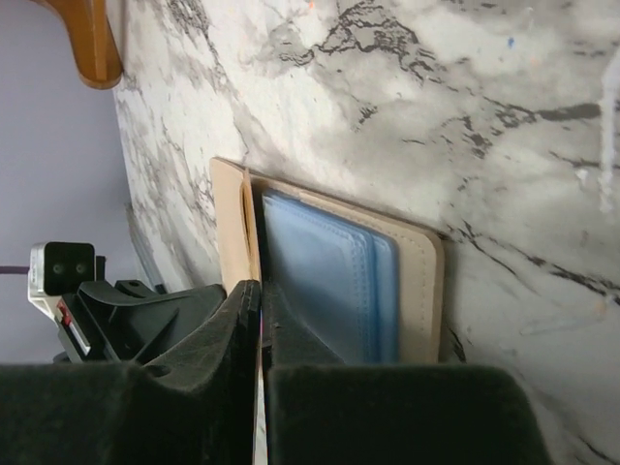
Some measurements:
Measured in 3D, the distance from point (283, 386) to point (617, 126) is 6 centimetres.
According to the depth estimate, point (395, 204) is 11 centimetres from the camera.
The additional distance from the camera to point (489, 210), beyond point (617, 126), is 2 centimetres.
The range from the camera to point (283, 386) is 3 centimetres.
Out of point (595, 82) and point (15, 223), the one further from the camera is point (15, 223).
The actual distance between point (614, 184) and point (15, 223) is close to 67 centimetres.
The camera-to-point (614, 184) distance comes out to 7 centimetres.
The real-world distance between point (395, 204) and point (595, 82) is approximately 5 centimetres.
